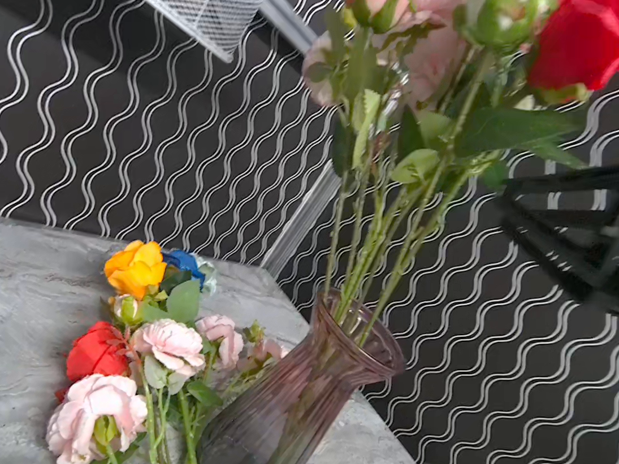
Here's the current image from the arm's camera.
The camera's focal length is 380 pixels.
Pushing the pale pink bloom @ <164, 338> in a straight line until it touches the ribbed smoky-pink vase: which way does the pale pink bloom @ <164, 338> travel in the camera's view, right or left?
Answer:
right
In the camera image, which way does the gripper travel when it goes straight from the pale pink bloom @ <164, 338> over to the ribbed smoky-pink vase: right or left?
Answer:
right
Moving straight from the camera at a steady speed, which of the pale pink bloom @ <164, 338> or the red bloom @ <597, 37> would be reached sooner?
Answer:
the red bloom
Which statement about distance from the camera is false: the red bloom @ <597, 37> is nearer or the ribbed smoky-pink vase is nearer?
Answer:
the ribbed smoky-pink vase is nearer
